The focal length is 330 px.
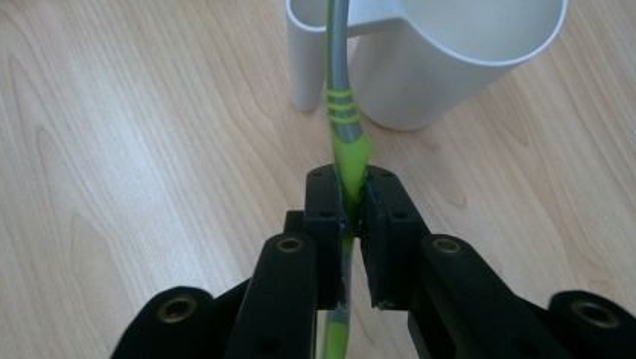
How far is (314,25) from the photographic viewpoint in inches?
5.39

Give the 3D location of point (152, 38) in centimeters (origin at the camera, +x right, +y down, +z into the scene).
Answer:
(-11.0, -9.4, 21.8)

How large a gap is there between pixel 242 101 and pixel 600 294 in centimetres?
27.1

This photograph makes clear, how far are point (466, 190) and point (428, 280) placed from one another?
0.172 m

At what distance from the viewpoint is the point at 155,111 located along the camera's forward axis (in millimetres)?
209

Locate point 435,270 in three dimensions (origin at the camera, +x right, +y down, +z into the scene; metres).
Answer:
(0.023, 0.018, 0.065)

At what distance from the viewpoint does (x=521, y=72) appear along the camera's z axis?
24.1 cm

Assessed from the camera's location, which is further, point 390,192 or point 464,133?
point 464,133

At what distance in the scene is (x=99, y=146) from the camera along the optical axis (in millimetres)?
202

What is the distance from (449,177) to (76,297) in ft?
0.787

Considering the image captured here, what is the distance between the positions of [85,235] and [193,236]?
0.205 ft

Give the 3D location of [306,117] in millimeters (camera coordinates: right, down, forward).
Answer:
(-8, -41, 218)

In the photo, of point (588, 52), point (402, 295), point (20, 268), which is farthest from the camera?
point (588, 52)

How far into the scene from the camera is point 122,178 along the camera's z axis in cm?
20.0

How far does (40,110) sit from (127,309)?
135 millimetres

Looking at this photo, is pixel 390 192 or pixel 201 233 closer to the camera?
pixel 390 192

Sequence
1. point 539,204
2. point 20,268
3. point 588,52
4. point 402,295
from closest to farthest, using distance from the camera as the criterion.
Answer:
point 402,295
point 20,268
point 539,204
point 588,52

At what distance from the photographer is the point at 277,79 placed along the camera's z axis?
0.221m

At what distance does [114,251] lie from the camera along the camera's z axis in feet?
0.632

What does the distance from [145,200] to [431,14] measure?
0.206 metres

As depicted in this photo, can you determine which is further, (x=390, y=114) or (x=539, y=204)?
(x=539, y=204)

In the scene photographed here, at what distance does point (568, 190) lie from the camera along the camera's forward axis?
0.755 feet

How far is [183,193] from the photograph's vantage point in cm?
20.2
